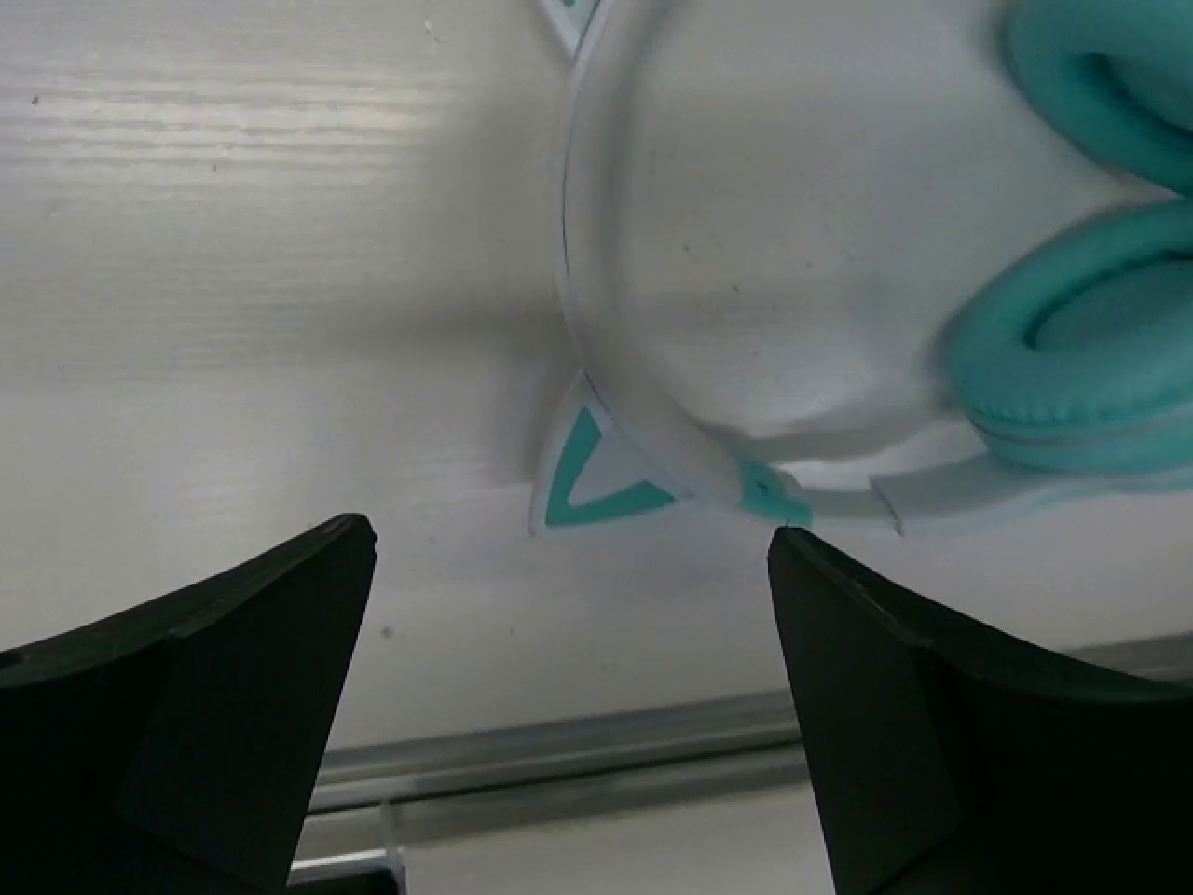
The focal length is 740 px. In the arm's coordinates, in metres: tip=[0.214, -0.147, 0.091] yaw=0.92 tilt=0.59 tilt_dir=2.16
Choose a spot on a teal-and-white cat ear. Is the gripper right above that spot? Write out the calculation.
Teal-and-white cat ear: at (599, 480)
Spot straight below the gripper: (525, 432)
Gap right in the image ~ 0.017 m
Gap up in the image ~ -0.008 m
Image right, in the arm's axes = (cos(yaw), sin(yaw)) = (cos(0.92), sin(0.92)) = (0.606, 0.796)
Image up, in the arm's axes = (-sin(yaw), cos(yaw)) = (-0.796, 0.606)
Move = gap right * image right + gap up * image up = 0.017 * (0.606, 0.796) + (-0.008) * (-0.796, 0.606) = (0.017, 0.009) m
Goal = tip + move = (0.214, -0.147) + (0.017, 0.009) = (0.231, -0.138) m
Distance to move = sqrt(0.017**2 + 0.009**2) = 0.019 m
Lined up (within 0.02 m)? 0.019 < 0.02, so yes
